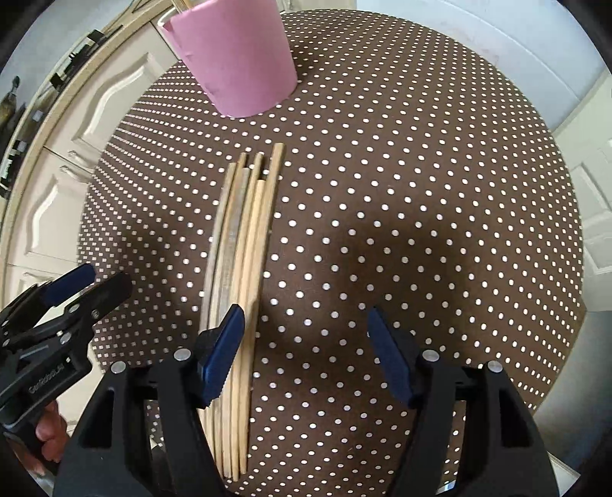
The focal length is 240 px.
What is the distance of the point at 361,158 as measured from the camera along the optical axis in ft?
0.499

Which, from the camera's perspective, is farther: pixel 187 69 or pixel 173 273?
pixel 187 69

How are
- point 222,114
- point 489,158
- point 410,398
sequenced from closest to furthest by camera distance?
1. point 410,398
2. point 489,158
3. point 222,114

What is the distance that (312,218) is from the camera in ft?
0.491

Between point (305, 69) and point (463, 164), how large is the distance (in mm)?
165

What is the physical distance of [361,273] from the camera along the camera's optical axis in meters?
0.139

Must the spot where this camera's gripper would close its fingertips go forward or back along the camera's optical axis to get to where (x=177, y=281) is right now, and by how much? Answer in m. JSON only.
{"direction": "forward", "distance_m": 0.028}

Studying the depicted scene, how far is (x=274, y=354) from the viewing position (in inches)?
5.40

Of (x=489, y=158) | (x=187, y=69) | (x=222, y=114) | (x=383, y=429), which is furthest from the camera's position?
(x=187, y=69)

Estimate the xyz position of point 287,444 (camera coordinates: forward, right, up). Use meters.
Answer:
(0.123, -0.013, -0.134)

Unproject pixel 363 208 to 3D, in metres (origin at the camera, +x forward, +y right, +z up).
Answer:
(0.146, 0.037, 0.027)

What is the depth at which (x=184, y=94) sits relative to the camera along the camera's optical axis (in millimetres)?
201

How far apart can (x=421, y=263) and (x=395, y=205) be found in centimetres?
4.1

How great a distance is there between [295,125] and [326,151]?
36mm

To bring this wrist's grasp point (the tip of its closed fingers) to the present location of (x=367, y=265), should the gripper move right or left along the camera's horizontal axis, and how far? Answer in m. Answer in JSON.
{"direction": "right", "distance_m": 0.036}

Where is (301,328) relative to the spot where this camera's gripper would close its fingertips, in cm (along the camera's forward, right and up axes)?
(0.9, -0.4, -1.1)

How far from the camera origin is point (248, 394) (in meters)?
0.131

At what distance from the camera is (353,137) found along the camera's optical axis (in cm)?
15.6

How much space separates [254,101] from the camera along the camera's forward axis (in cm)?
15.4

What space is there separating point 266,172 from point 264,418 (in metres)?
0.172

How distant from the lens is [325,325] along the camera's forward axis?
0.136 m

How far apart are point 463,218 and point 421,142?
0.064 m

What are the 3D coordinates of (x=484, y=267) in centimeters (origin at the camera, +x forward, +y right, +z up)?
(12.5, 11.9, -1.1)

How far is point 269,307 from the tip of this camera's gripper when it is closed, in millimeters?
28

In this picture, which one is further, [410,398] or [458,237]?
[458,237]

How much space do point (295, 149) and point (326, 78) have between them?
0.088m
